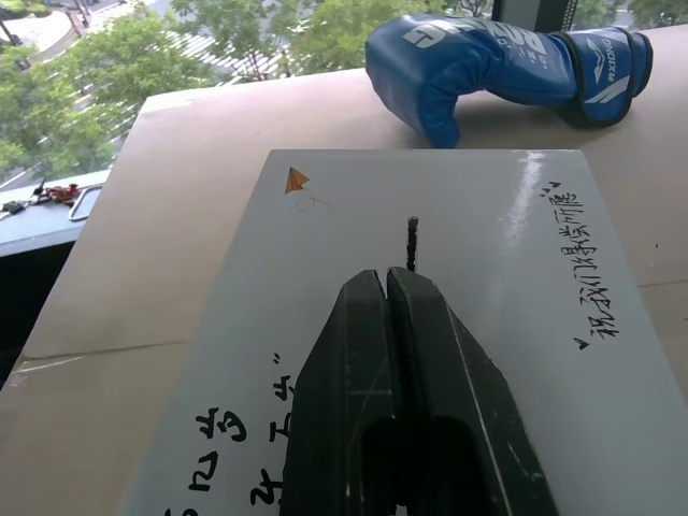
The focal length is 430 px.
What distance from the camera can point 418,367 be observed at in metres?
0.064

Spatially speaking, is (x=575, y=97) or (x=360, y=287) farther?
(x=575, y=97)

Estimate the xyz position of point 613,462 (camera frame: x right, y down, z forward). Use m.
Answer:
(0.057, 0.043, 0.090)

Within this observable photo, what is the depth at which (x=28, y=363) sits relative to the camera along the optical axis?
0.832 ft

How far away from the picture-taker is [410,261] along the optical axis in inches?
5.02

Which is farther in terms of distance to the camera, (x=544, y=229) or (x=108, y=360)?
(x=108, y=360)

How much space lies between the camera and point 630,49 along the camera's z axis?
35.0 cm

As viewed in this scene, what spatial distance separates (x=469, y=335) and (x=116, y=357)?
0.762ft

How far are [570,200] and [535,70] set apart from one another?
229 mm

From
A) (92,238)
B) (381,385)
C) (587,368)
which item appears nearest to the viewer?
(381,385)

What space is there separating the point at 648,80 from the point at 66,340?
489mm

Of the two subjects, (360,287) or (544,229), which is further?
(544,229)

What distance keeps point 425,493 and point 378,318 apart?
0.027 metres

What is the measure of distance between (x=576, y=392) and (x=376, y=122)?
0.333m

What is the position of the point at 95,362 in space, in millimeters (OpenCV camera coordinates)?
(-145, 58, 244)

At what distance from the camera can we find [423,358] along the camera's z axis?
64 mm

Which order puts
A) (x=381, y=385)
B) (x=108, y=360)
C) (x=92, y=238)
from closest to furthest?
(x=381, y=385), (x=108, y=360), (x=92, y=238)

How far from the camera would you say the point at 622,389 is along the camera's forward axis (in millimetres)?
101

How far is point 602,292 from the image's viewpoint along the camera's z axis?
0.400 feet

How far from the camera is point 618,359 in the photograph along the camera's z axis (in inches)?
4.17

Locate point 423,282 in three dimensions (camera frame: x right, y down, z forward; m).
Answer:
(0.015, 0.004, 0.084)

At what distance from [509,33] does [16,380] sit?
0.413 metres

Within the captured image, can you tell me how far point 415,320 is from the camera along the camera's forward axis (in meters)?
0.070
